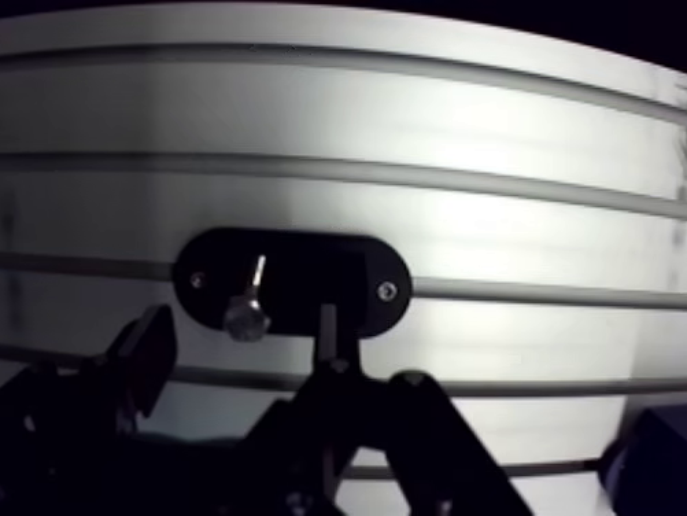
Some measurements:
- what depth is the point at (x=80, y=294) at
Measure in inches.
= 9.1
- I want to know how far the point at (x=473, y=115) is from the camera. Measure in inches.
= 8.8
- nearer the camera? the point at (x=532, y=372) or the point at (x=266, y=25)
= point at (x=266, y=25)
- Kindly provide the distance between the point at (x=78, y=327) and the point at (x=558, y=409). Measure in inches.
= 9.8
